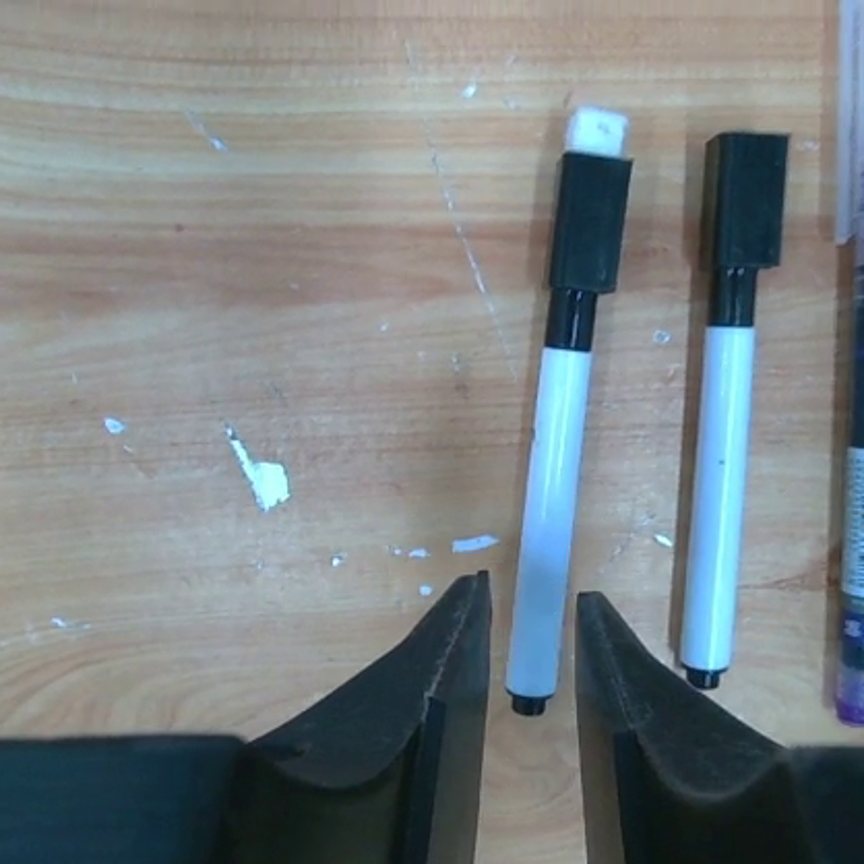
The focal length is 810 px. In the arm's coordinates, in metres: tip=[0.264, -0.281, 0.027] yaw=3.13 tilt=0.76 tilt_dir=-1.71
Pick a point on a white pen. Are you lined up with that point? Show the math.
White pen: pixel (592, 174)
Where the gripper would land if it went straight down: (526, 597)
Offset right in the image ≈ 0.009 m
Offset up in the image ≈ 0.076 m
Image right, in the arm's axes = (cos(yaw), sin(yaw)) = (cos(3.13), sin(3.13)) = (-1.000, 0.012)
Image up, in the arm's axes = (-sin(yaw), cos(yaw)) = (-0.012, -1.000)
Move = offset right × image right + offset up × image up = 0.009 × (-1.000, 0.012) + 0.076 × (-0.012, -1.000) = (-0.010, -0.076) m
Target = tip + move = (0.264, -0.281) + (-0.010, -0.076) = (0.254, -0.357) m
Length of the move = √((-0.010)² + (-0.076)²) = 0.077 m
Lined up (within 0.02 m)? 0.077 ≥ 0.02, so no
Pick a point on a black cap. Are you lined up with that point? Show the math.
Black cap: pixel (743, 164)
Where the gripper would land if it went straight down: (526, 597)
Offset right in the image ≈ 0.035 m
Offset up in the image ≈ 0.078 m
Image right, in the arm's axes = (cos(yaw), sin(yaw)) = (cos(3.13), sin(3.13)) = (-1.000, 0.012)
Image up, in the arm's axes = (-sin(yaw), cos(yaw)) = (-0.012, -1.000)
Move = offset right × image right + offset up × image up = 0.035 × (-1.000, 0.012) + 0.078 × (-0.012, -1.000) = (-0.036, -0.078) m
Target = tip + move = (0.264, -0.281) + (-0.036, -0.078) = (0.228, -0.359) m
Length of the move = √((-0.036)² + (-0.078)²) = 0.086 m
Lined up (within 0.02 m)? 0.086 ≥ 0.02, so no
